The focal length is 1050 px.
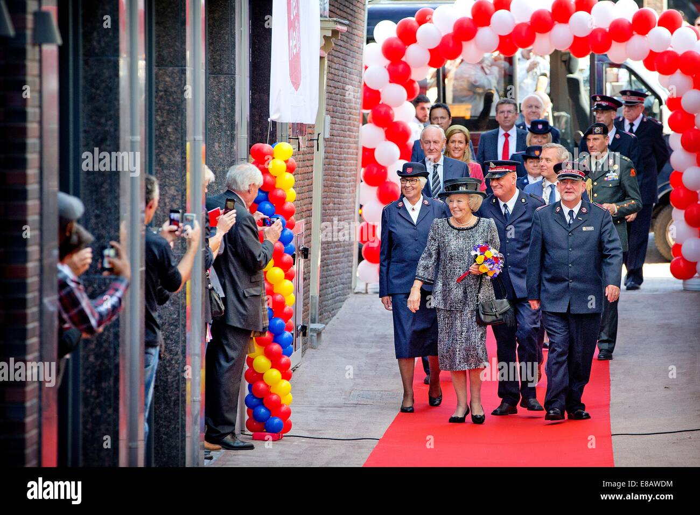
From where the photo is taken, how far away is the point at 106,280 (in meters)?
5.03

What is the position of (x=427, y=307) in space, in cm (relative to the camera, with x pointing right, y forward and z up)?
(64, 859, -41)

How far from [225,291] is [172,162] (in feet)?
4.17

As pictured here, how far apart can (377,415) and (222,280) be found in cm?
209

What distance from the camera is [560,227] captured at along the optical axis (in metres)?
8.21

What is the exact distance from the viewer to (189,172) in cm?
631

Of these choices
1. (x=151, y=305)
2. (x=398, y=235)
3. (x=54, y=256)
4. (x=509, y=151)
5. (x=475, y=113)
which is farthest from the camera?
(x=475, y=113)

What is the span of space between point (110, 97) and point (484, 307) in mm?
3916

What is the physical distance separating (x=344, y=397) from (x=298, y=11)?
3349 millimetres

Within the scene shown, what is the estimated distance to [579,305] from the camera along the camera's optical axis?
318 inches

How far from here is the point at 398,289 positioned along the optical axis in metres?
8.69

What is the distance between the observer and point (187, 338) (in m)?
6.36

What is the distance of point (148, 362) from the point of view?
5.79m

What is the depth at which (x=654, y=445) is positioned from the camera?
743 centimetres

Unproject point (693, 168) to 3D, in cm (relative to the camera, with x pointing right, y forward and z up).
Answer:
(423, 1288, 110)

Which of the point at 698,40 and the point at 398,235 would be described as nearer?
the point at 398,235

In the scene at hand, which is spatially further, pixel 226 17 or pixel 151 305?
pixel 226 17

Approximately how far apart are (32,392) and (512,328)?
5198mm

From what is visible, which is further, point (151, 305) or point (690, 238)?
point (690, 238)

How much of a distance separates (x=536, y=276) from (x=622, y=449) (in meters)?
1.57

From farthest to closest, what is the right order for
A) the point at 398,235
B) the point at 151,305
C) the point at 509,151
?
the point at 509,151 > the point at 398,235 > the point at 151,305

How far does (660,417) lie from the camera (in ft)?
27.2

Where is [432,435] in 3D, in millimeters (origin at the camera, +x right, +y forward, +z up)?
(621, 7910, -1341)
